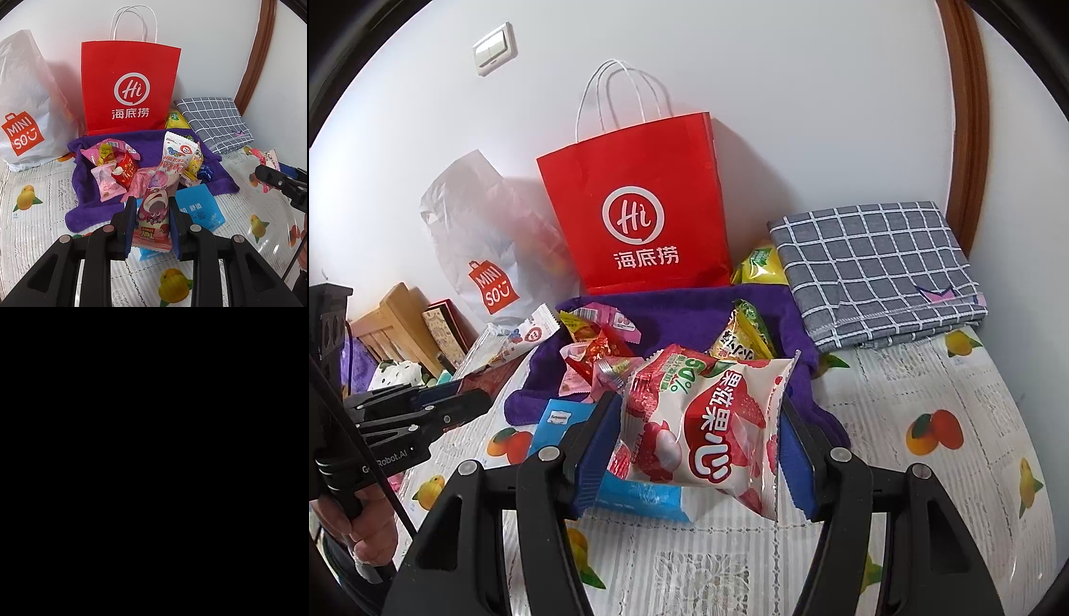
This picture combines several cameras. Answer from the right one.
Prompt: In this picture, how far from the camera is the puffy red-and-white strawberry candy bag at (708, 426) (centimetres)? Answer in JSON.
Response: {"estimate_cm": 9.8}

Prompt: Is it more than 20 centimeters from the camera to the folded grey checked cloth at (879, 266)? Answer in JSON.
Response: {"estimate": true}

Prompt: Distance of the yellow packet at (758, 266) from camera < 100 centimeters? Answer in JSON.
Response: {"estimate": true}

Prompt: Which is the more faraway one, the spot at pixel (681, 401) or the spot at pixel (639, 490)? Answer in JSON.
Response: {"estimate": "spot at pixel (639, 490)"}

Prompt: How far does the camera sit from the spot at pixel (758, 414) (centimetres)? Answer in JSON.
Response: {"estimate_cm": 9.9}

